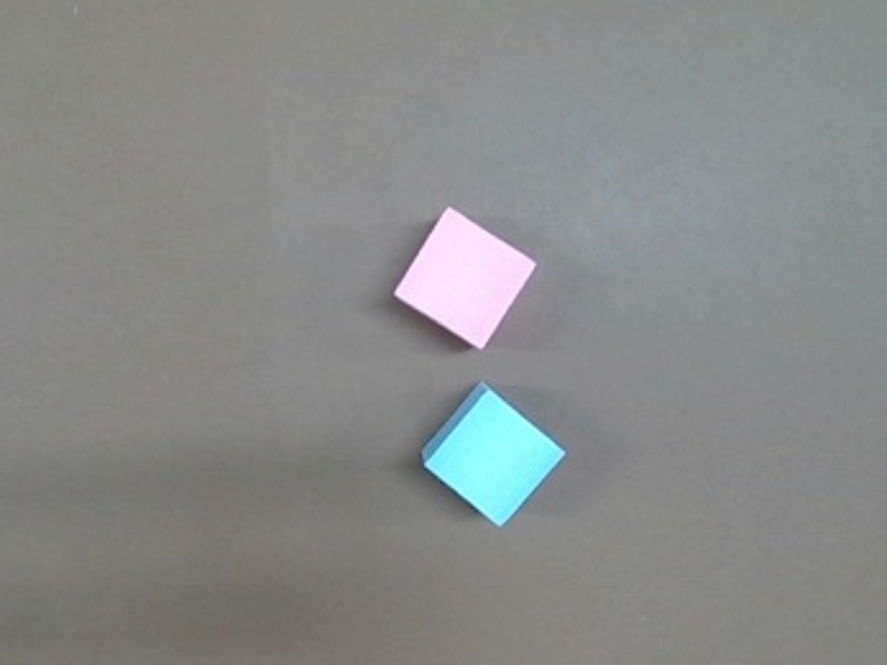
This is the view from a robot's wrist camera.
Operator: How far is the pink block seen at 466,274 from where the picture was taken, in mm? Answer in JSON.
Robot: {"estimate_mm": 579}
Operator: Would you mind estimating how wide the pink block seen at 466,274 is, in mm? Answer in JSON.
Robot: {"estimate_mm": 60}
